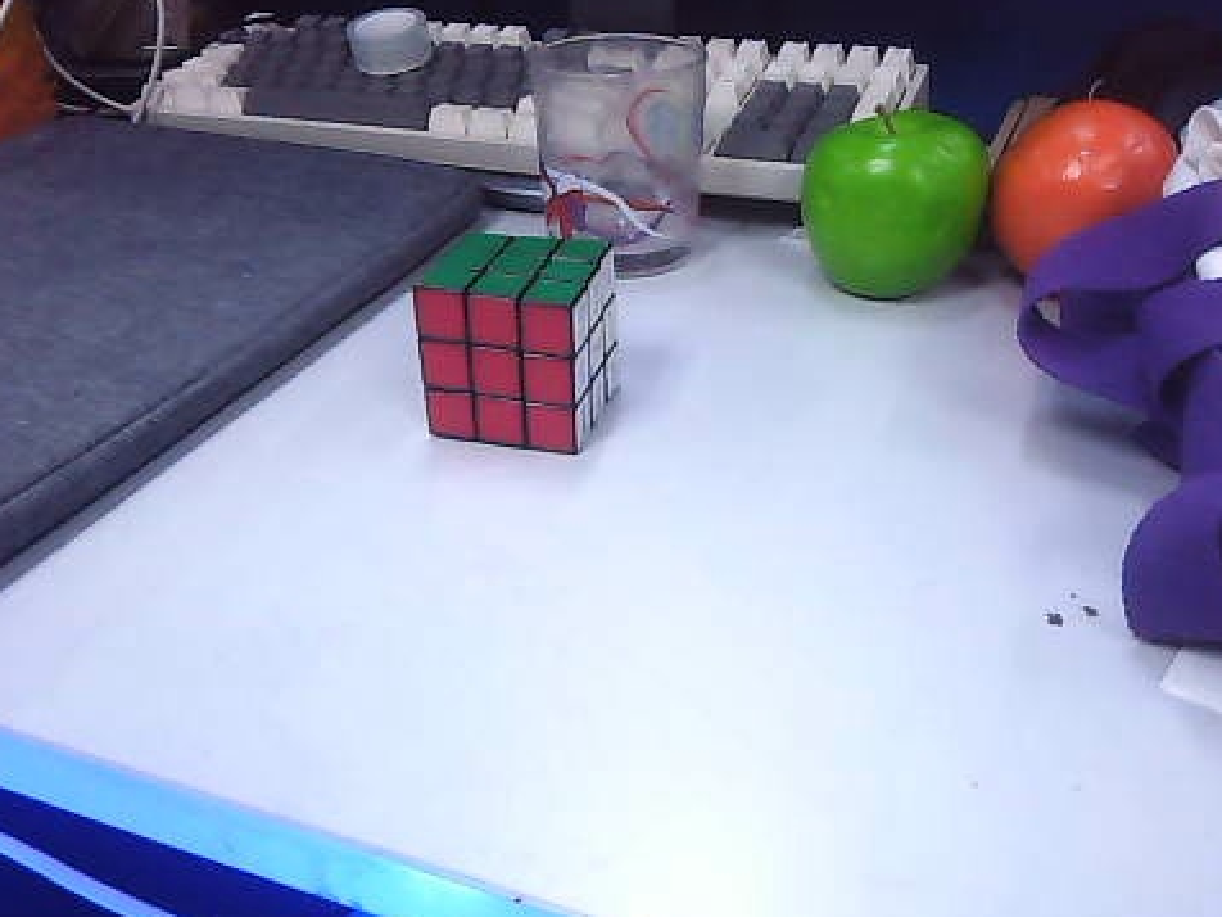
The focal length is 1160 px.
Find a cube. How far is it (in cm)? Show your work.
Pixel: (512, 309)
Edges: (514, 237), (514, 445)
Span in the image = 445 - 237 = 208 px
True span ~ 7.7 cm
Depth = focal length * true span / span in the image = 1160 * 7.7 / 208 = 42.9 cm
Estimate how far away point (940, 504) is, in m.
0.39
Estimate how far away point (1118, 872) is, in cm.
26.8
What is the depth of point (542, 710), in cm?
31.4
